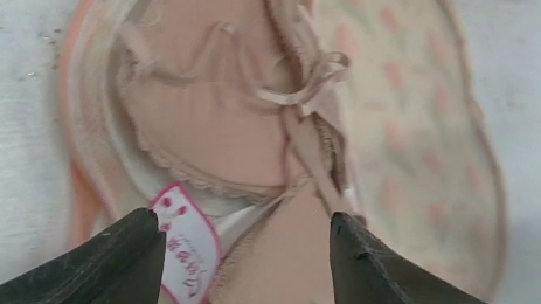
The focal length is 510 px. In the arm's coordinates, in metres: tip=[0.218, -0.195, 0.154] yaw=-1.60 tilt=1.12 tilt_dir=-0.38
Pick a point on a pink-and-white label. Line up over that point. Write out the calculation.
Pink-and-white label: at (192, 262)
Going straight down, the gripper lands at: (97, 221)
Gap right in the picture: about 0.043 m
Gap up in the picture: about -0.021 m
Picture right, in the arm's axes = (cos(yaw), sin(yaw)) = (cos(-1.60), sin(-1.60)) = (-0.029, -1.000)
Picture up, in the arm's axes = (-sin(yaw), cos(yaw)) = (1.000, -0.029)
Move = gap right * picture right + gap up * picture up = 0.043 * (-0.029, -1.000) + (-0.021) * (1.000, -0.029) = (-0.022, -0.042) m
Goal = tip + move = (0.218, -0.195) + (-0.022, -0.042) = (0.196, -0.237) m
Length of the move = sqrt((-0.022)^2 + (-0.042)^2) = 0.047 m
Lined up before the move (within 0.02 m)? 0.047 >= 0.02, so no
